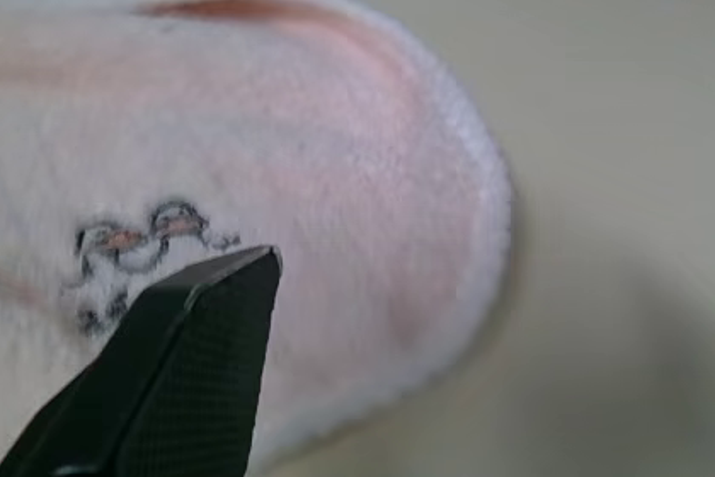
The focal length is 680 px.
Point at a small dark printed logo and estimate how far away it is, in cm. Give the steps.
Position in the image: (121, 254)
Endpoints: (68, 297), (198, 209)
Size in pixels = sqrt((198 - 68)^2 + (297 - 209)^2) = 157 px
Physical size: about 3.5 cm
Distance from the camera = focal length * physical size / size in pixels = 680 * 3.5 / 157 = 15.2 cm
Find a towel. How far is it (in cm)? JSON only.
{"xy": [137, 109], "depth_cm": 18.6}
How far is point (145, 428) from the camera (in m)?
0.06
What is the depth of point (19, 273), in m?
0.15
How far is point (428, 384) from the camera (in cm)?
14.9
